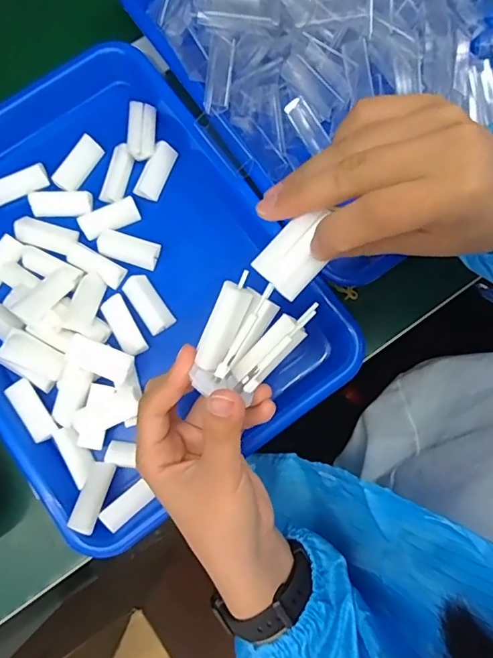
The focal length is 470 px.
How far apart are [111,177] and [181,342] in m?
0.14

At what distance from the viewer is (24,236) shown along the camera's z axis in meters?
0.37

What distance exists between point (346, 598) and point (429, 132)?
266 millimetres

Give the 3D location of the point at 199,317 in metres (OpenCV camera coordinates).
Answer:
(-0.037, -0.009, 0.373)

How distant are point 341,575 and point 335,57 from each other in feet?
1.24

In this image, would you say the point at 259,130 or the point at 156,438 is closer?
the point at 156,438

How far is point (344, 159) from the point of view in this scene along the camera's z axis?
0.21m

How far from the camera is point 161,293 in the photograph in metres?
0.37

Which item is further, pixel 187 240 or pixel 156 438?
pixel 187 240

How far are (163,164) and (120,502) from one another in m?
0.26

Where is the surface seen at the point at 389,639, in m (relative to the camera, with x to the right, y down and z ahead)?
(0.083, 0.180, 0.274)

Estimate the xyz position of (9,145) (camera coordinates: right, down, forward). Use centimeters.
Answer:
(-19.9, -15.4, 39.7)

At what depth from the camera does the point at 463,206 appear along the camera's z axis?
0.641 feet

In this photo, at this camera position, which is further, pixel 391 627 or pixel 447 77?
pixel 447 77

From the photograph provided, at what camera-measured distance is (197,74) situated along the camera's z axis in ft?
1.24

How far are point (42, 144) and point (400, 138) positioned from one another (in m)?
0.33

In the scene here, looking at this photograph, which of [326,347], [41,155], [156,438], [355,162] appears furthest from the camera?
[41,155]

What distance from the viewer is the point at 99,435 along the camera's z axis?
0.34 meters

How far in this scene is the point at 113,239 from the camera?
0.37m

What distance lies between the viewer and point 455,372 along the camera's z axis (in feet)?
1.28

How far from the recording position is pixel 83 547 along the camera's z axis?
12.33 inches

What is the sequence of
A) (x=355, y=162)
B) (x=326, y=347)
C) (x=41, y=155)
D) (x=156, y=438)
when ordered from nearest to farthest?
1. (x=355, y=162)
2. (x=156, y=438)
3. (x=326, y=347)
4. (x=41, y=155)

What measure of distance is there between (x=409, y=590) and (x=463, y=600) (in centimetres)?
5.3
